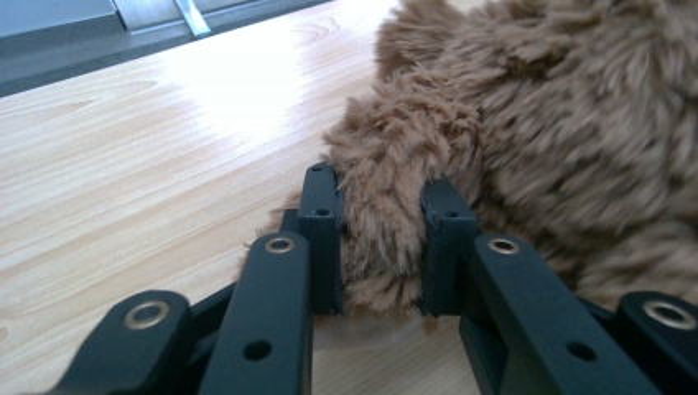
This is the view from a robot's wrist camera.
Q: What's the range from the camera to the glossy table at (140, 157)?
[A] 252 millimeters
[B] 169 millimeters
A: A
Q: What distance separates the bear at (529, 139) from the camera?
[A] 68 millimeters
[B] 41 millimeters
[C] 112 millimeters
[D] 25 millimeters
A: C
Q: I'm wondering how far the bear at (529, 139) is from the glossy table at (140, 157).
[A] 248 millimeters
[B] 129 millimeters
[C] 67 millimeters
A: A
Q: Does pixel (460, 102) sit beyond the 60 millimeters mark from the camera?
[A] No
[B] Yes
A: B
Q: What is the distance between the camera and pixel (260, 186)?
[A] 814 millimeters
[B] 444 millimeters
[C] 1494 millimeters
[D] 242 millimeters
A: D
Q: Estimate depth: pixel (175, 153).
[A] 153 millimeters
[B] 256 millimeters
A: B
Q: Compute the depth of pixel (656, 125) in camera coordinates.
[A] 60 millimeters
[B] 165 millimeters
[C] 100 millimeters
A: C
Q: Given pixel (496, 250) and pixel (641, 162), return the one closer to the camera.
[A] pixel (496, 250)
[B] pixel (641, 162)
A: A
